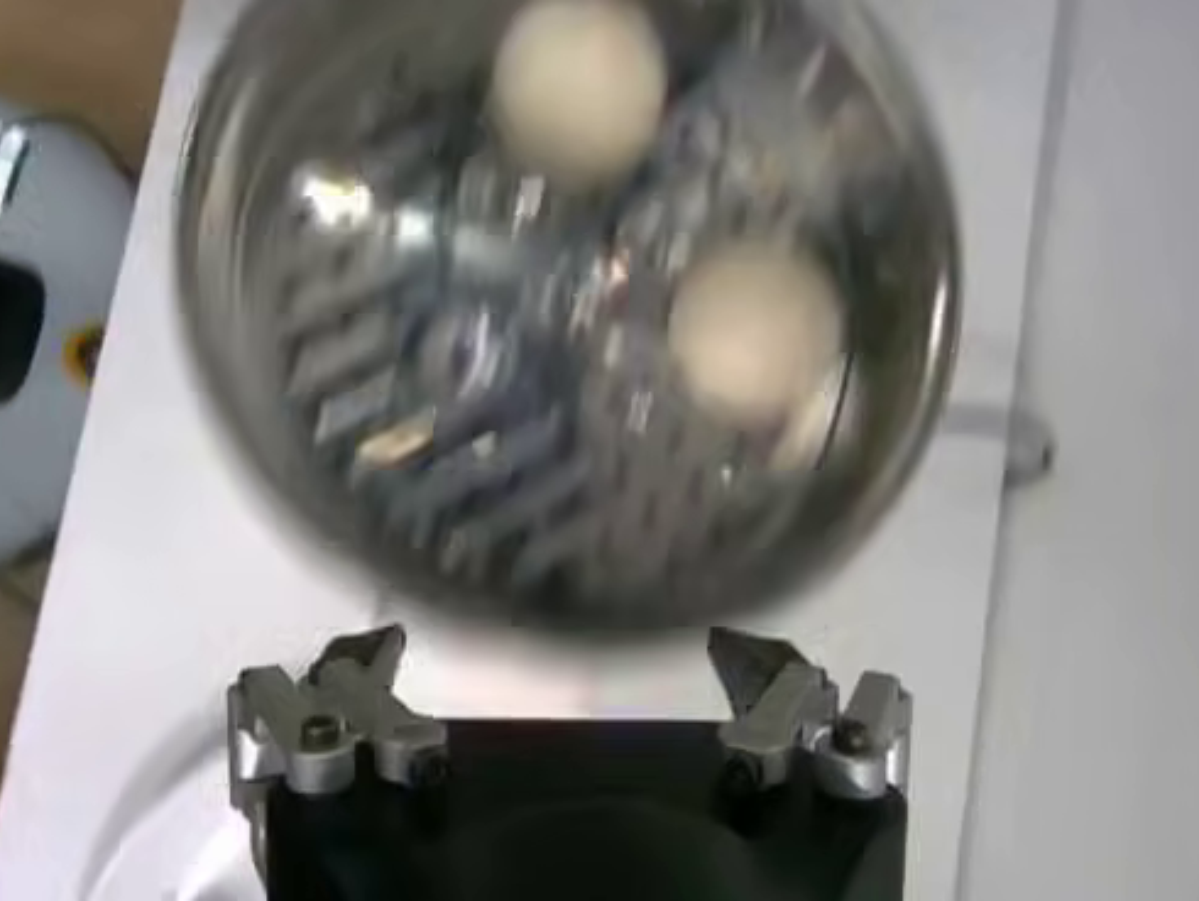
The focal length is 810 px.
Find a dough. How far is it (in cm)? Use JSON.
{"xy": [578, 82], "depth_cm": 33.4}
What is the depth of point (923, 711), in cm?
51.6
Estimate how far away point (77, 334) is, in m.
0.948
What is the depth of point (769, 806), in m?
0.143
